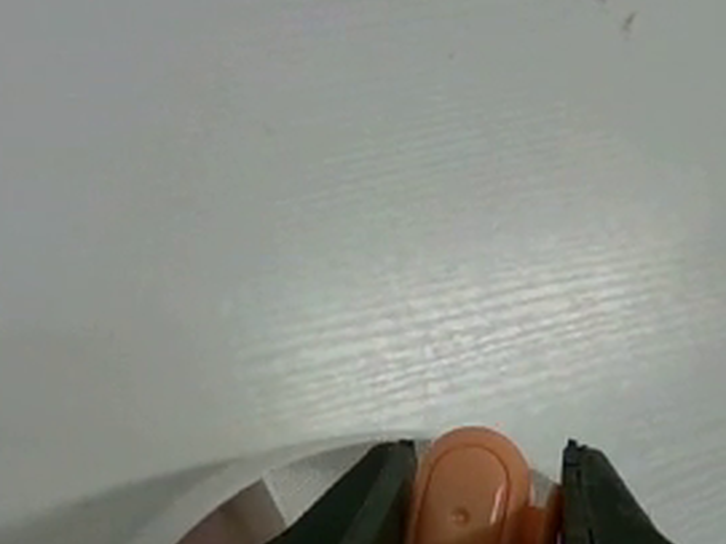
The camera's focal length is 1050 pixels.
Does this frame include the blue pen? no
Pixel <25, 357> is it farther from camera than the table located at <464, 100>? no
Along the viewing direction, how far away is pixel <309, 135>, in cm? Maybe 35.3 cm.
Less than 20 cm between the lens and pixel <523, 113>? no
